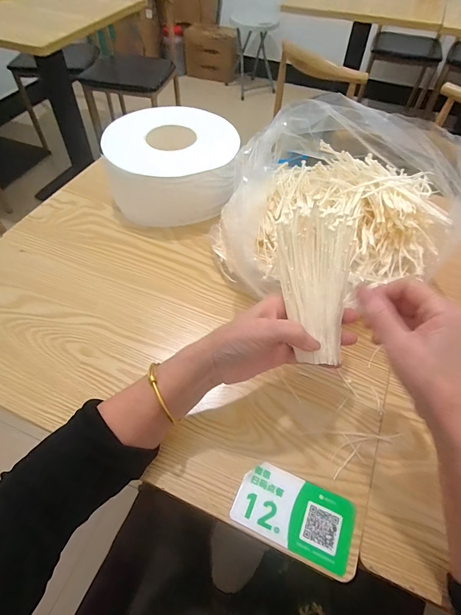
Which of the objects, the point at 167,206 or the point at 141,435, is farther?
the point at 167,206

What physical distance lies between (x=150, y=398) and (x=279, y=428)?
145 millimetres

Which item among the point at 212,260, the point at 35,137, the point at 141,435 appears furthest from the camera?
the point at 35,137

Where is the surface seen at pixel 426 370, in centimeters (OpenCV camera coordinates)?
(14.0, 4.5, 24.6)

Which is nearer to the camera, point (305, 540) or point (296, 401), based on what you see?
point (305, 540)

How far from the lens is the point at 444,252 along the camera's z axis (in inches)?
16.27

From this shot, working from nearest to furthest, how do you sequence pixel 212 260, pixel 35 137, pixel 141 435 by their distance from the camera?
pixel 141 435, pixel 212 260, pixel 35 137

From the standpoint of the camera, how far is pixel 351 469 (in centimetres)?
34.8

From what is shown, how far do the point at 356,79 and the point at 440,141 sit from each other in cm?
98.3

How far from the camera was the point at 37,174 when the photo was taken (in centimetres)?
205.5

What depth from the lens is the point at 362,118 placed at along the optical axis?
42.2 centimetres

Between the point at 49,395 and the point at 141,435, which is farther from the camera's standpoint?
the point at 49,395

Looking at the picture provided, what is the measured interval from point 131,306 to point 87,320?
58 mm

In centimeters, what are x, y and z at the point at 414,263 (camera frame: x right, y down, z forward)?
(22.7, -5.5, 42.4)

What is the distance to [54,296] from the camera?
0.48 m

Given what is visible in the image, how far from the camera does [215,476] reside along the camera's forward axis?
0.34 metres

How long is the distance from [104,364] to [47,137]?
7.260 ft

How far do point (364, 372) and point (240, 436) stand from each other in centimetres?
16.9

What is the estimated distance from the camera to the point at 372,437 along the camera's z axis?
1.214ft

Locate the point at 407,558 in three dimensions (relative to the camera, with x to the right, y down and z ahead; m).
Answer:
(0.160, 0.226, 0.309)

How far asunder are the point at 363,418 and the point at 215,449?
16.7 centimetres

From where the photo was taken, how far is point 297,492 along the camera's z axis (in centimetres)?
33.4

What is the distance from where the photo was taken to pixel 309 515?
32.3 cm
